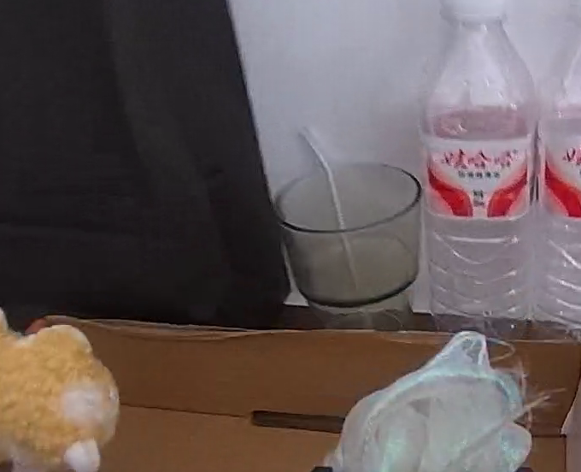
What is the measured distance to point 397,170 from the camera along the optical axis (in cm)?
38.5

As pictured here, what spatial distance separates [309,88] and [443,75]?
3.89 inches

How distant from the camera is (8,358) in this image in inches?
9.22

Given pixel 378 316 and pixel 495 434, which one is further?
pixel 378 316

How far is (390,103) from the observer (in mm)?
370

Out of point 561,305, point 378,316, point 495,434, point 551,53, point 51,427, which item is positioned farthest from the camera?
point 378,316

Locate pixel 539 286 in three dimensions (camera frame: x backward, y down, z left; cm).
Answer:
(-33.5, 2.6, -13.8)

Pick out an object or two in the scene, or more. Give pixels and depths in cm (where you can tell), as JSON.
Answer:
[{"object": "black bag", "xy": [63, 102], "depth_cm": 30.8}, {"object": "glass cup", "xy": [354, 238]}, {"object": "box", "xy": [217, 427], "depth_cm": 36.8}]

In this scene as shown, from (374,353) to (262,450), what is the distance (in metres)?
0.092

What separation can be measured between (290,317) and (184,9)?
0.225m

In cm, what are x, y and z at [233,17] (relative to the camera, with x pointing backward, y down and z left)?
(-37.4, -13.3, 3.9)

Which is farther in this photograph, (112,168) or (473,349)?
(112,168)

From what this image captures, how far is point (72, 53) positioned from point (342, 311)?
0.683 feet

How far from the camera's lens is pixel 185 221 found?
1.105 feet

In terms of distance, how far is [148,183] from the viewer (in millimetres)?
312

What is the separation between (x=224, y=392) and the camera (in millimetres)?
363

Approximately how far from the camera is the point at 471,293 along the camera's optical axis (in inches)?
13.85

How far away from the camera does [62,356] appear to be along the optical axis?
0.783 ft
